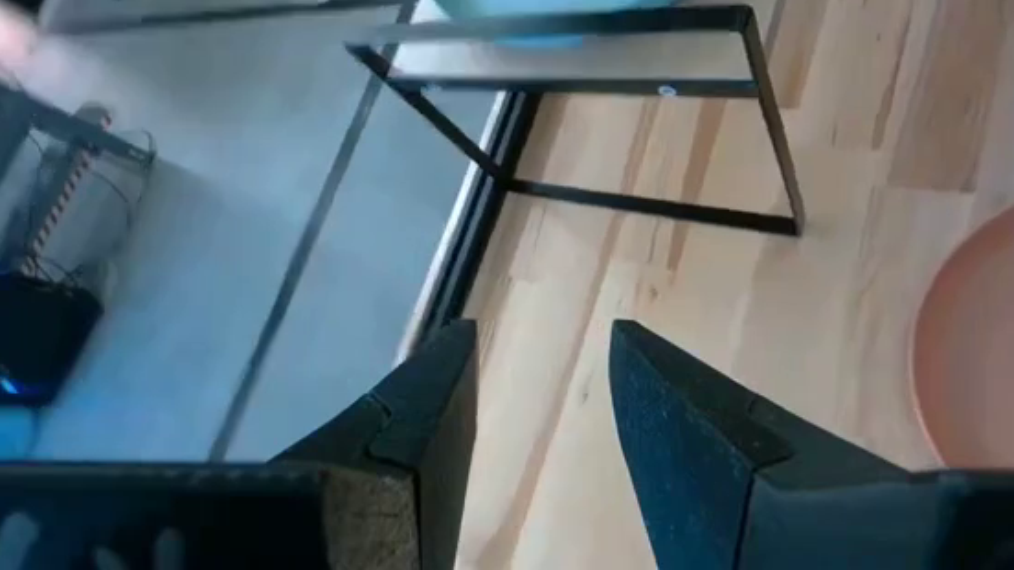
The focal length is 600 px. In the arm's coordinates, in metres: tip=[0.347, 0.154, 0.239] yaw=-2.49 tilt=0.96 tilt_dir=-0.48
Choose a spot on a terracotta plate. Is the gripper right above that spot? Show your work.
Terracotta plate: pixel (998, 330)
Where the gripper would land: (781, 479)
Gap right in the picture ≈ 0.106 m
Gap up in the picture ≈ 0.058 m
Picture right, in the arm's axes = (cos(yaw), sin(yaw)) = (cos(-2.49), sin(-2.49)) = (-0.795, -0.606)
Picture up, in the arm's axes = (-sin(yaw), cos(yaw)) = (0.606, -0.795)
Move = gap right × picture right + gap up × picture up = 0.106 × (-0.795, -0.606) + 0.058 × (0.606, -0.795) = (-0.049, -0.110) m
Goal = tip + move = (0.347, 0.154) + (-0.049, -0.110) = (0.298, 0.044) m
Distance to move = √((-0.049)² + (-0.110)²) = 0.120 m
Lined up (within 0.02 m)? 0.120 ≥ 0.02, so no
